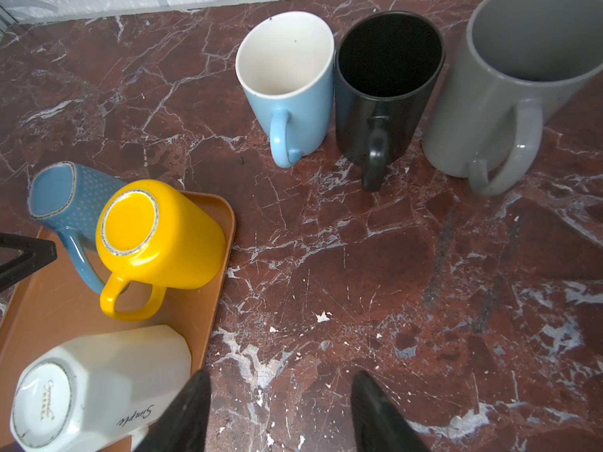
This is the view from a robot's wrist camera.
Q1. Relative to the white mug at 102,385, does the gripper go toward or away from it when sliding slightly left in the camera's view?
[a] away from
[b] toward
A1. b

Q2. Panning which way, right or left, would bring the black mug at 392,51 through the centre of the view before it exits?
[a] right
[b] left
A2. a

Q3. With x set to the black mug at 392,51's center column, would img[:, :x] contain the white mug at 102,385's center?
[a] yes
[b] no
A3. a

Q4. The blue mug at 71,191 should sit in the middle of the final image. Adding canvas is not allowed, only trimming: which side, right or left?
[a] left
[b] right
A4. b

